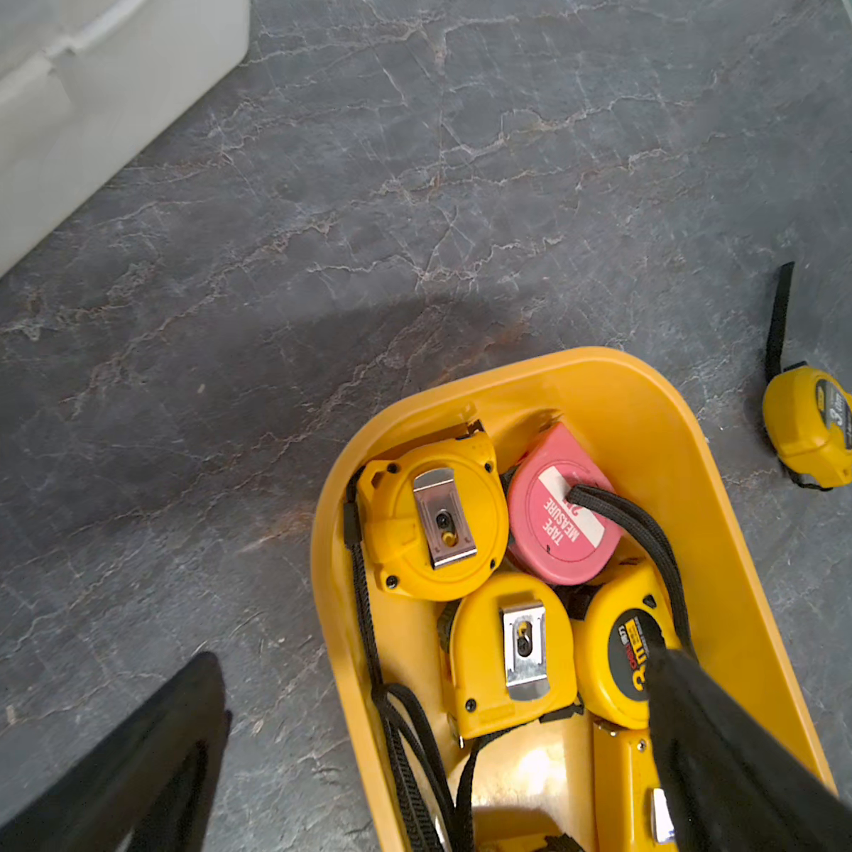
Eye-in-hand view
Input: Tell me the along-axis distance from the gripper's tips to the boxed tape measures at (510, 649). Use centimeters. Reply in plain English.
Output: I'd say 6.8 cm.
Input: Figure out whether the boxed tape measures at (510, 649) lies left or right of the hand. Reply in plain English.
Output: Should be right.
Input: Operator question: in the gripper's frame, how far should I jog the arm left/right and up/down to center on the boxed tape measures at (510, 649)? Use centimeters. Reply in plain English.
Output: It's 3.2 cm to the right and 7.7 cm down.
